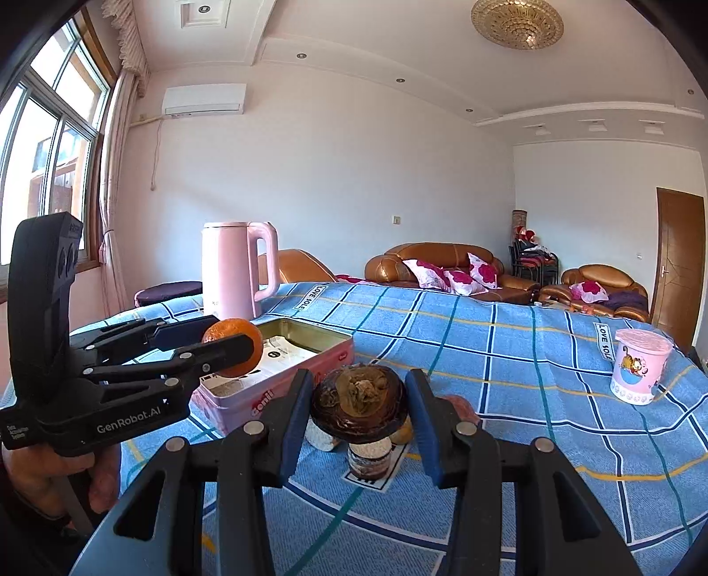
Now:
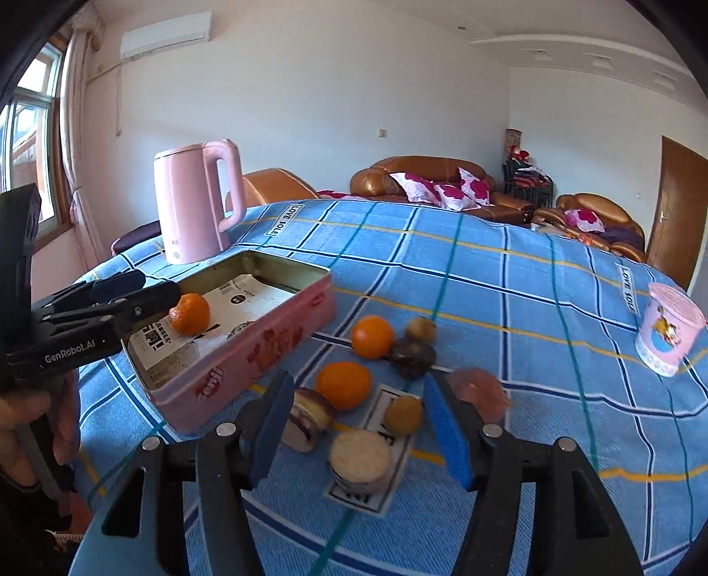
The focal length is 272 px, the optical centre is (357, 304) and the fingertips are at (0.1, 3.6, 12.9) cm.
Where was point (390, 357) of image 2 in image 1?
[396, 398]
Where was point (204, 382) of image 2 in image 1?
[259, 399]
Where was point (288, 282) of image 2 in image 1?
[315, 346]
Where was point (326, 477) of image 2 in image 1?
[344, 468]
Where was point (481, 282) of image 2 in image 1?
[470, 349]
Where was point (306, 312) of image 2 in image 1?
[335, 363]
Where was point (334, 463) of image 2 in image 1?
[350, 457]
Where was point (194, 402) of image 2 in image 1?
[248, 414]
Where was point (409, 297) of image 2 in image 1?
[411, 360]
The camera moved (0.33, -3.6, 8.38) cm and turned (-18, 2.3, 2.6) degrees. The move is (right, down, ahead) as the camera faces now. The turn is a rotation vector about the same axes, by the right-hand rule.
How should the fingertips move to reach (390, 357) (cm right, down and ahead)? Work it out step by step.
In image 1: (396, 398)
Lens distortion: too large to triangulate
Depth ≈ 20.7 cm
Right of the camera = (x - centre x) * depth / focal length = (390 - 357) * 20.7 / 272 = 2.5 cm
Down from the camera = (y - centre y) * depth / focal length = (357 - 304) * 20.7 / 272 = 4.0 cm
Offset = (right, down, depth) - fingertips = (2.5, 4.0, 20.7) - (0.1, 3.6, 12.9) = (2.4, 0.4, 7.8) cm
Between the fingers? no
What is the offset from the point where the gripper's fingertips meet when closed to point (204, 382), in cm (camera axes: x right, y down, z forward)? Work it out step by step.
In image 1: (259, 399)
Lens distortion: large, but it has little effect on this depth
Corrected for the turn = (259, 399) rotated by (18, -2.3, -2.6) degrees = (255, 315)
Shift in y = 315 - 382 = -67 px
Pixels from centre = 315 - 304 = 11 px
Depth = (focal length * move down - pixels from centre * move ahead) / shift = (272 * (-3.6) - 11 * 8.38) / (-67) = (-979.2 - 92.18) / (-67) = -1071.38 / (-67) = 16.0 cm
Right of the camera ≈ -10.5 cm
Down from the camera ≈ 5.3 cm
Offset = (right, down, depth) - fingertips = (-10.5, 5.3, 16.0) - (0.1, 3.6, 12.9) = (-10.6, 1.7, 3.1) cm
Between the fingers? no
